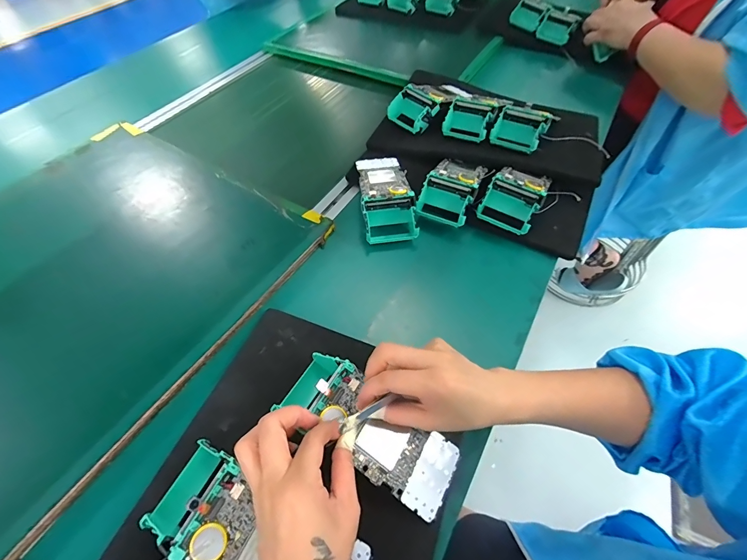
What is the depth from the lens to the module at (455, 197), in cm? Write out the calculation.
Opposite edges: (461, 163), (438, 222)
Physical span across the view ≈ 9.0 cm
Span in the image = √((461 − 438)² + (222 − 163)²) = 63 px
Focal length ≈ 350 px
Depth = focal length × physical span / span in the image = 350 × 9.0 / 63 = 50.0 cm
